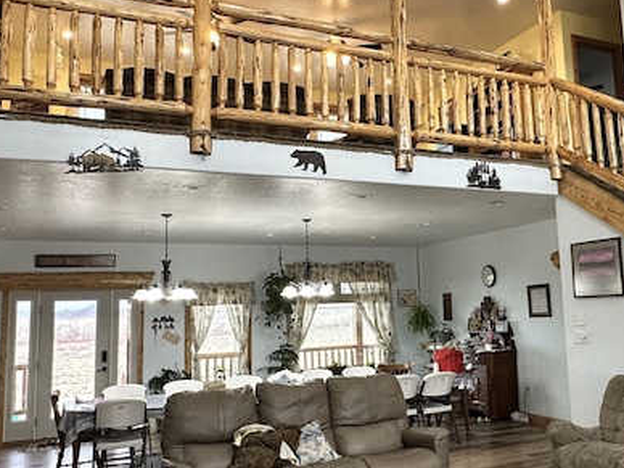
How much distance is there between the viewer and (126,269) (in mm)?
10042

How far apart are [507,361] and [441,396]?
184 centimetres

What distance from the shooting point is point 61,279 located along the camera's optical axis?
31.6 ft

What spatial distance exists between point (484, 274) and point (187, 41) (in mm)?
5425

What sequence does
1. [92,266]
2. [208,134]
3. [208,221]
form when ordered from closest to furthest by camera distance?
[208,134] < [208,221] < [92,266]

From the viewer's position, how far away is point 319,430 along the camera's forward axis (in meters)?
5.06

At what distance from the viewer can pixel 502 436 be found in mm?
7878

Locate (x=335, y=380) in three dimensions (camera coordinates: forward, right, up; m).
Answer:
(5.51, 0.20, -1.22)

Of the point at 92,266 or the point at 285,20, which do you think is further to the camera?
the point at 92,266

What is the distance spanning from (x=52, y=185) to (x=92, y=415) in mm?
2375

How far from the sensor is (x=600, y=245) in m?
5.89

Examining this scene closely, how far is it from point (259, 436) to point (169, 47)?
6112 millimetres

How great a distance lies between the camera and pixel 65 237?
928 centimetres

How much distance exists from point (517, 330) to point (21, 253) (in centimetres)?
707

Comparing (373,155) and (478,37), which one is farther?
(478,37)

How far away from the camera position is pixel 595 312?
235 inches

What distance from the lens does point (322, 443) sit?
16.3ft

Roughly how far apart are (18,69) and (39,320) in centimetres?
355

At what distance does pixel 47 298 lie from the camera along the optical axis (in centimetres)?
970

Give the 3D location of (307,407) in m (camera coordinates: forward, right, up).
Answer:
(5.25, -0.02, -1.38)

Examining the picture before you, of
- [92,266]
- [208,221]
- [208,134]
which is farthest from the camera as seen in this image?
[92,266]

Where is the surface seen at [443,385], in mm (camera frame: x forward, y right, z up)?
(7607, 1544, -1776)
